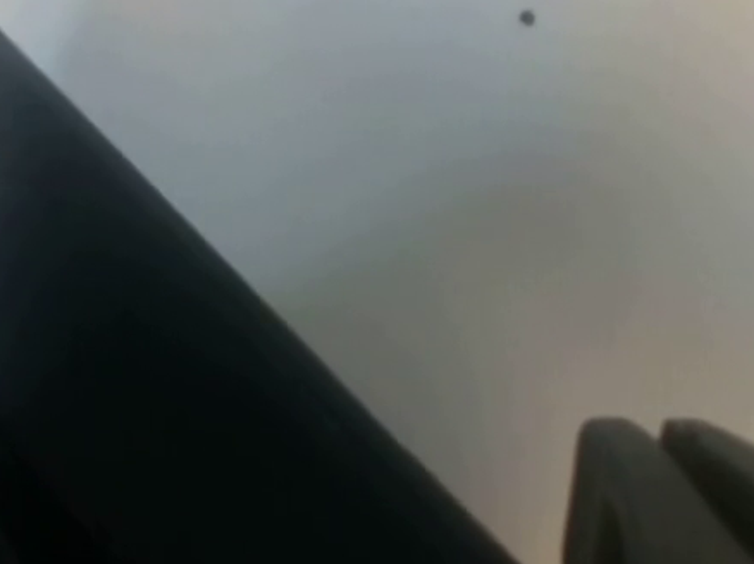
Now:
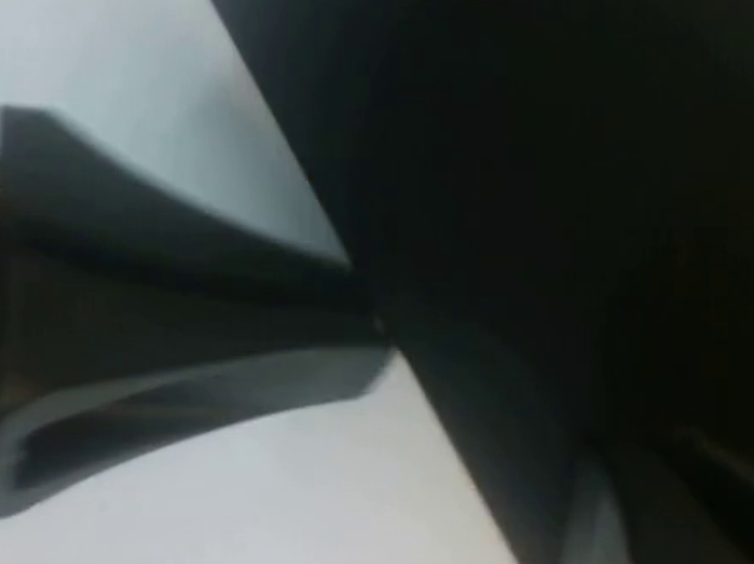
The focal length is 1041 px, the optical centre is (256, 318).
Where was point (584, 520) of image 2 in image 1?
on the gripper
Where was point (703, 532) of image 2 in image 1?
on the gripper
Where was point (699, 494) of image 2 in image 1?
on the gripper
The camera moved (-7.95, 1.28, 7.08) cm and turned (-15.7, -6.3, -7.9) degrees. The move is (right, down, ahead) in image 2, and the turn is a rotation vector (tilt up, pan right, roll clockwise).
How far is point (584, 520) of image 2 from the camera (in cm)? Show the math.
In image 1: it moves with the camera, so can't triangulate
Depth by eye ≈ 11.5 cm
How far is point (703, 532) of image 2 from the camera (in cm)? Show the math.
In image 1: it moves with the camera, so can't triangulate
Depth by eye ≈ 8.9 cm
